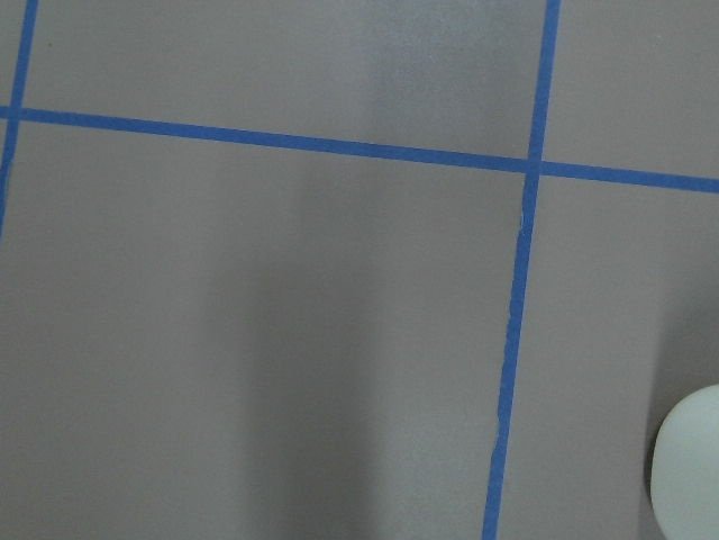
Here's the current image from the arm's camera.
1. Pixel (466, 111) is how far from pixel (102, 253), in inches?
About 11.6 in.
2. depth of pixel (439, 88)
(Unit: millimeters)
About 383 mm.
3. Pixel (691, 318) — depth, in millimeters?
About 363 mm.
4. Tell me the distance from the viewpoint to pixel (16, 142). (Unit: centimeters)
About 40.7 cm.
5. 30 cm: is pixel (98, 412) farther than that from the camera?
Yes.
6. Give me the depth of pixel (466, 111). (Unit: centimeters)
About 38.1 cm.
